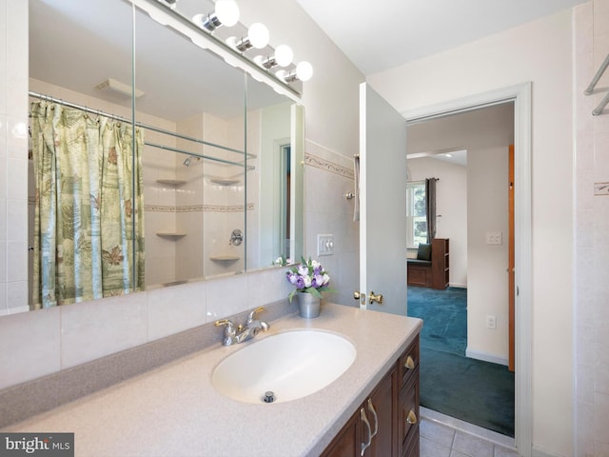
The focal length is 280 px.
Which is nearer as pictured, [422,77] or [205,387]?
[205,387]

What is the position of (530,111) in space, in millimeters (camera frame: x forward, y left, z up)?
(1548, -1253, 646)

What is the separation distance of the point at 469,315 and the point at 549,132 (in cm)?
186

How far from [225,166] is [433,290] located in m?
5.22

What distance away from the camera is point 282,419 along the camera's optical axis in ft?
1.84

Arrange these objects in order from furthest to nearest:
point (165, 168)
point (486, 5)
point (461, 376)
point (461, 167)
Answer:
point (461, 167)
point (461, 376)
point (486, 5)
point (165, 168)

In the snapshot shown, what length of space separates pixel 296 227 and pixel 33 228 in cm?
97

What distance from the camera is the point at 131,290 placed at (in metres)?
0.76

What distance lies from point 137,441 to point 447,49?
236 centimetres

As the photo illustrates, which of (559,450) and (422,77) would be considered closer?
(559,450)

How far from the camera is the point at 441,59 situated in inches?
72.4

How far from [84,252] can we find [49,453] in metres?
0.41

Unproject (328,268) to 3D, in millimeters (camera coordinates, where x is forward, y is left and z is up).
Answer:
(1642, -143, -238)

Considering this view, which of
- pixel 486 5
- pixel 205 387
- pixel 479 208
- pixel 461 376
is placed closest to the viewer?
pixel 205 387

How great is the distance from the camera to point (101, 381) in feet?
2.21

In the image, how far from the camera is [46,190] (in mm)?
639

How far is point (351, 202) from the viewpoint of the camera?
1.89 meters

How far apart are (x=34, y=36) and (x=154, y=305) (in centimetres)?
70

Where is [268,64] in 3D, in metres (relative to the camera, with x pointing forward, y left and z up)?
(1.23, 0.16, 0.72)

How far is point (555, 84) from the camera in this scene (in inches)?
58.7

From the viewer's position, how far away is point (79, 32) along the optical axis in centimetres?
72

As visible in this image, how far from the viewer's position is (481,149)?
2.78 m
